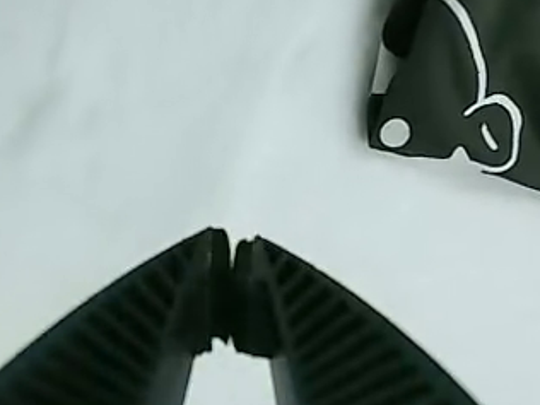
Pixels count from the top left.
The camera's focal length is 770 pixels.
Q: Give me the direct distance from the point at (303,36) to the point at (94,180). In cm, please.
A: Best guess: 8.3 cm.
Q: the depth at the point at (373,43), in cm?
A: The camera is 26.2 cm from the point at (373,43).
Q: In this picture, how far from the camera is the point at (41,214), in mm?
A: Approximately 246 mm.
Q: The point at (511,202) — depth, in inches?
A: Looks like 11.5 in.
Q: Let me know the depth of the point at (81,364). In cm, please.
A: 10.3 cm.
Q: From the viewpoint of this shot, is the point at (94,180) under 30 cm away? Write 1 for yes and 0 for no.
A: 1
